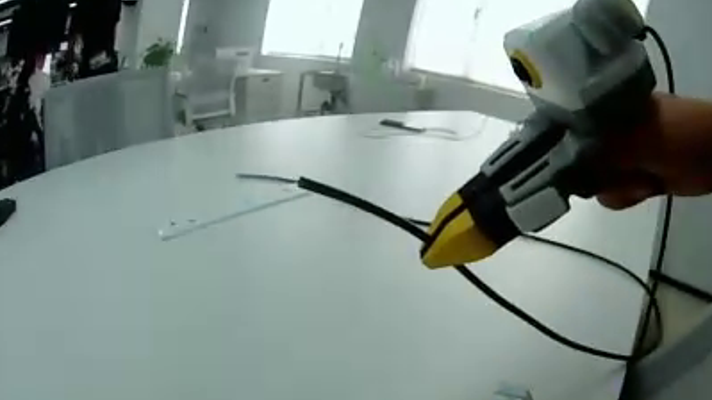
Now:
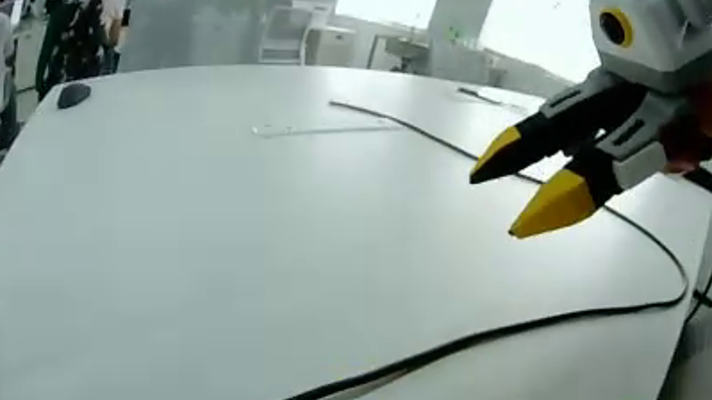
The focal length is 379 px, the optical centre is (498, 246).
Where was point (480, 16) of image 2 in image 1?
[402, 37]
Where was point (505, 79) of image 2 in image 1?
[434, 98]
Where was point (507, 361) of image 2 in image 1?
out of view
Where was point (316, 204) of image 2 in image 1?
[216, 318]
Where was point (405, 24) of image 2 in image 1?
[331, 55]
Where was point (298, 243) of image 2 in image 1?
[200, 374]
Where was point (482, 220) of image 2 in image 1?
[391, 297]
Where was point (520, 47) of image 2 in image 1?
[446, 62]
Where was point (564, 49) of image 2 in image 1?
[491, 56]
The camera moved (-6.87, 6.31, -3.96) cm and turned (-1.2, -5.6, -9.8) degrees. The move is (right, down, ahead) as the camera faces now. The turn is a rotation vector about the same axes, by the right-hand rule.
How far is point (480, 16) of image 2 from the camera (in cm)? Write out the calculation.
In image 1: (402, 37)
Lens distortion: too large to triangulate
Estimated depth: about 292.0 cm
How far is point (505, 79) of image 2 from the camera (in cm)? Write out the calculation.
In image 1: (434, 98)
Lens distortion: too large to triangulate
Estimated depth: about 301.4 cm
